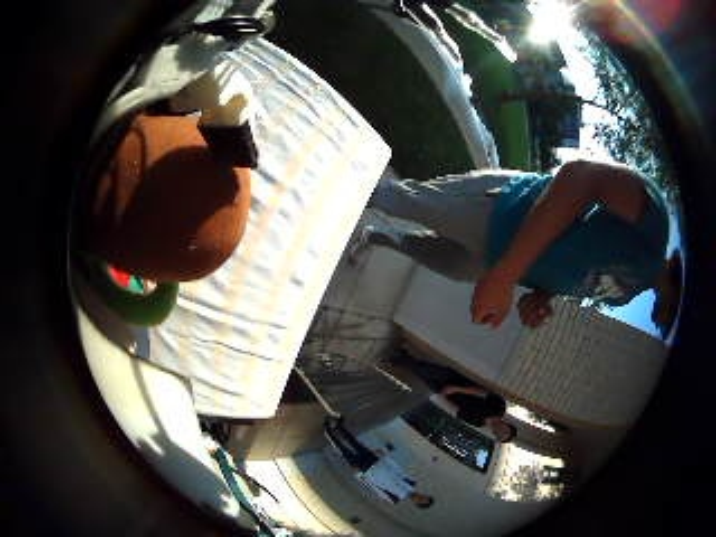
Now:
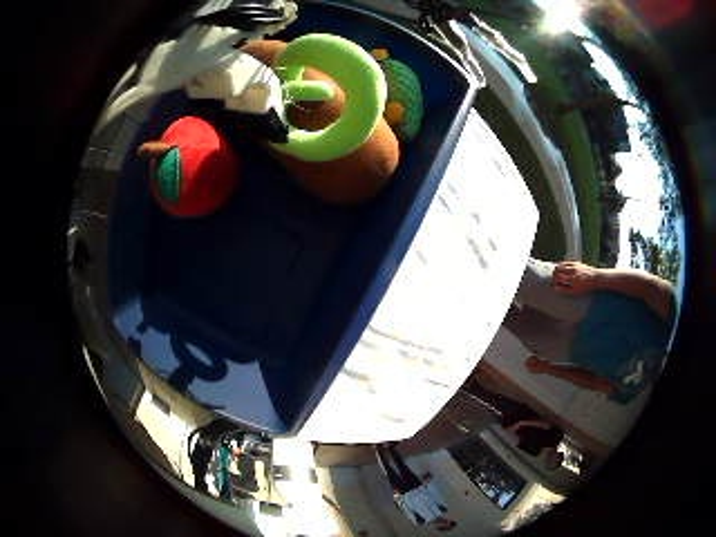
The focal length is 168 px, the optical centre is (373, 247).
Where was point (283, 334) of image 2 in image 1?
out of view
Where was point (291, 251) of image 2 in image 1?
out of view
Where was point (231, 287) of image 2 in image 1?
out of view
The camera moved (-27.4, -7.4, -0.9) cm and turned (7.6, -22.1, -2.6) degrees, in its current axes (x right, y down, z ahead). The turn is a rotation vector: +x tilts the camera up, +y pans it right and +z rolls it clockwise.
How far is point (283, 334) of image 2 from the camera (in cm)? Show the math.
Same point in image 1: out of view, so can't triangulate
Depth by eye ≈ 16.6 cm
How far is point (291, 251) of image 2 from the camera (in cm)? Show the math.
Same point in image 1: out of view, so can't triangulate
Depth by eye ≈ 16.2 cm
